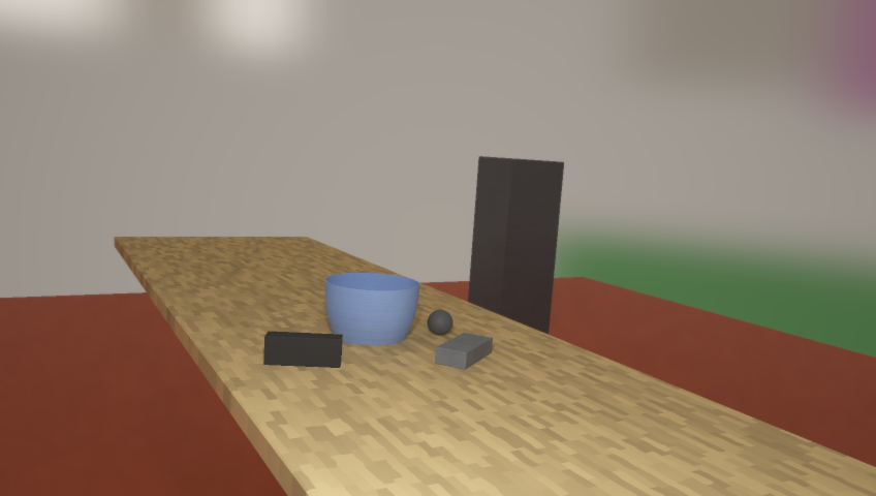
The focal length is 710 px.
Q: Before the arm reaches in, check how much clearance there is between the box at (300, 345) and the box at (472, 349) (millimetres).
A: 133
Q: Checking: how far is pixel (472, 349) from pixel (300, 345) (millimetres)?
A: 243
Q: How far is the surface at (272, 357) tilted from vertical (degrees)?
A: 0
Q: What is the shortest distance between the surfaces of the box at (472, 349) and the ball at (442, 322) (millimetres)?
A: 56
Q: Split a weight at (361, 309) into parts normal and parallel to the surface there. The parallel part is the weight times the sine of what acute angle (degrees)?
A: 84
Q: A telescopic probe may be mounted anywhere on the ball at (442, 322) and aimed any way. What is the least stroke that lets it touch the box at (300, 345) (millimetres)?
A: 210
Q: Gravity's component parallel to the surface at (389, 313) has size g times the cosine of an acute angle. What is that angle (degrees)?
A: 7
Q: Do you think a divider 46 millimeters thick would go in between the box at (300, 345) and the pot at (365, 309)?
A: Yep
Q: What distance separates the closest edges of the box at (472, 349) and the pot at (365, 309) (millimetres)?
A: 81
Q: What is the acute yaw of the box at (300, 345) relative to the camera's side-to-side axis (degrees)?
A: 5
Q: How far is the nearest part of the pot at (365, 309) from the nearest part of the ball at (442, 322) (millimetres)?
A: 27
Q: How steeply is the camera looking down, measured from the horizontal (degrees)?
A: 8
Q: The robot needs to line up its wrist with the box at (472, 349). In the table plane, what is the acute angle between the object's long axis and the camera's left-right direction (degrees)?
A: 65
